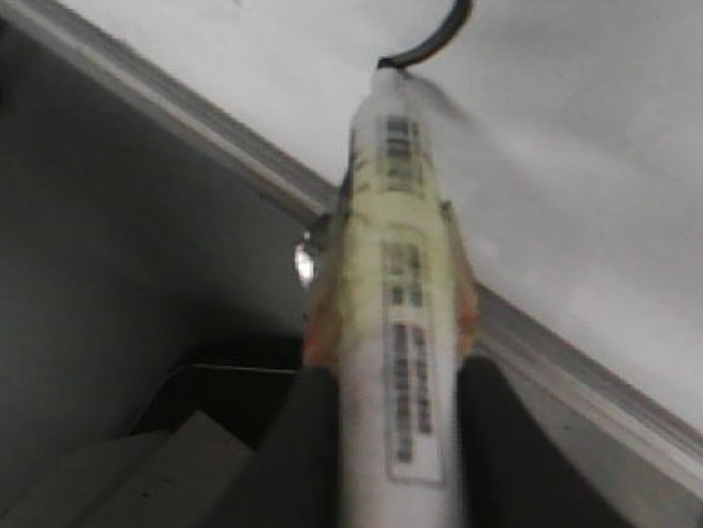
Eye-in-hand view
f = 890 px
Tell me how far into the scene point (x=66, y=206) sits, measured from the camera. (Unit: inches) -> 47.0
Say which is nearer to the lens: point (x=356, y=146) or point (x=459, y=168). -> point (x=356, y=146)
Work out whether point (x=144, y=314) or point (x=330, y=42) is the more distant one. -> point (x=144, y=314)
Roughly how far is point (x=144, y=314) from point (x=356, y=146) in the actual scene, in inches? -> 41.7
Along the viewing direction, how far away is point (x=326, y=288), in inches? -> 5.0
Please determine how far apart point (x=330, y=42) and point (x=66, y=206) are. (Unit: inches) -> 42.3
What's the distance from my viewpoint to point (x=257, y=235), in inches? -> 44.6
In the actual world, point (x=326, y=288) is how far from point (x=459, y=168), in inches? -> 2.8
